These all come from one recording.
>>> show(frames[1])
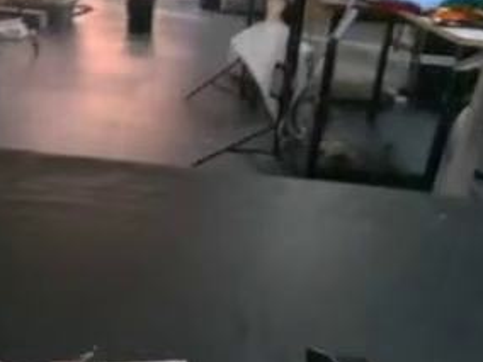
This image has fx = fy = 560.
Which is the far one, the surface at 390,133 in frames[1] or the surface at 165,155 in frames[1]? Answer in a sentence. Between the surface at 390,133 in frames[1] and the surface at 165,155 in frames[1], the greater distance from the camera belongs to the surface at 390,133 in frames[1].
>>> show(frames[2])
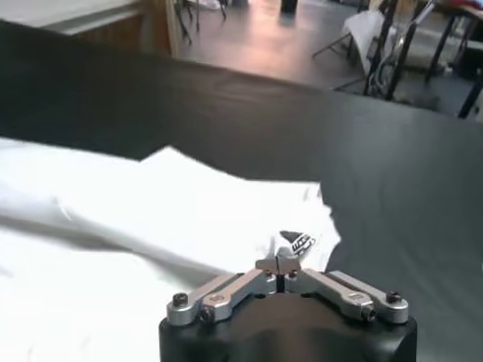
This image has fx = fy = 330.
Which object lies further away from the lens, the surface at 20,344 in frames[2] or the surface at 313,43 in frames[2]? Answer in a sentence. As for the surface at 20,344 in frames[2] and the surface at 313,43 in frames[2], the farther away is the surface at 313,43 in frames[2].
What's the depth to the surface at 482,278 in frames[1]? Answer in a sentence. The surface at 482,278 in frames[1] lies at roughly 0.47 metres from the camera.
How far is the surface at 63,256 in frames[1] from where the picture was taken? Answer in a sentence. The range from the camera to the surface at 63,256 in frames[1] is 0.43 metres.
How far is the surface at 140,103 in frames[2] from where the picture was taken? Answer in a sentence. The surface at 140,103 in frames[2] has a depth from the camera of 0.47 metres.
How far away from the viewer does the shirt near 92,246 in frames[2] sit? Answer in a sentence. The camera is separated from the shirt near 92,246 in frames[2] by 0.26 metres.
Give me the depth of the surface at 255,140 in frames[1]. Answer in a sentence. From where the picture was taken, the surface at 255,140 in frames[1] is about 2.93 metres away.
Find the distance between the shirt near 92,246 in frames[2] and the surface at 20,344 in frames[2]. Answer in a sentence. The actual distance between the shirt near 92,246 in frames[2] and the surface at 20,344 in frames[2] is close to 0.08 metres.
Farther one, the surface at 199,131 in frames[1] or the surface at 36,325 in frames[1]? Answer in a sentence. As for the surface at 199,131 in frames[1] and the surface at 36,325 in frames[1], the farther away is the surface at 199,131 in frames[1].
